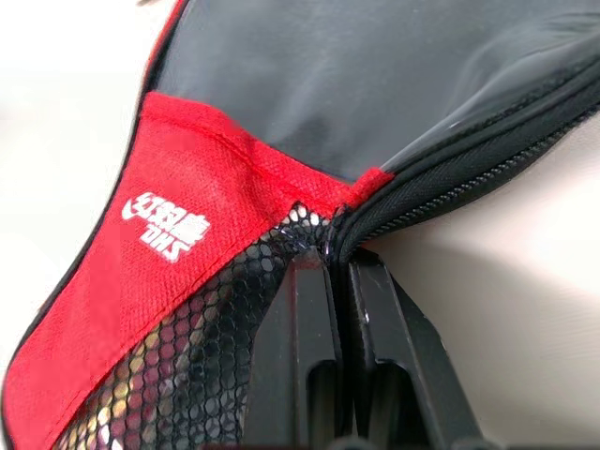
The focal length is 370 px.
Input: Is the spot at (185,393) less than 0.05m from the camera? Yes or no?
Output: No.
Input: the depth at the spot at (274,62)? Answer in a sentence.
Output: It's about 0.129m away.
Input: Is the spot at (151,69) at a shallower depth than the spot at (171,242)? Yes or no?
Output: No.
